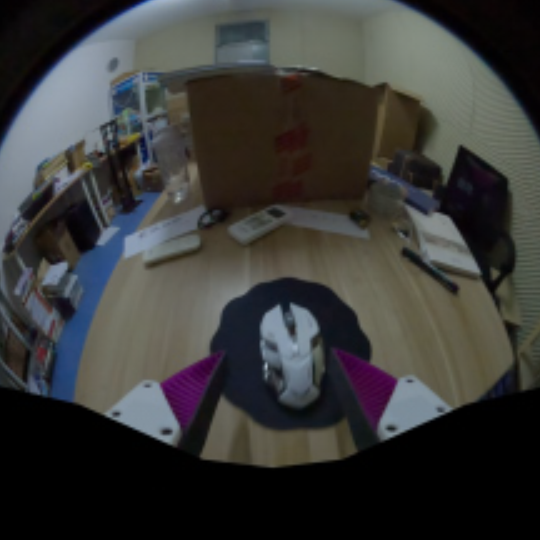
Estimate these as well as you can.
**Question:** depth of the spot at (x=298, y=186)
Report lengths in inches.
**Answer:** 18.8 inches

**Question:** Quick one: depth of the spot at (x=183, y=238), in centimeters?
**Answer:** 40.0 centimeters

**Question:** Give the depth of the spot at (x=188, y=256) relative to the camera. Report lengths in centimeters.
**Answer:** 38.2 centimeters

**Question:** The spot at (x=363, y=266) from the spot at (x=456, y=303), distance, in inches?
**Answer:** 8.0 inches

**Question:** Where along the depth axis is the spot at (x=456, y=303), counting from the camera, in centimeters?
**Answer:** 28.2 centimeters

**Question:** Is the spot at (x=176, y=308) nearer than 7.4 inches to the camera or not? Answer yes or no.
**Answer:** no

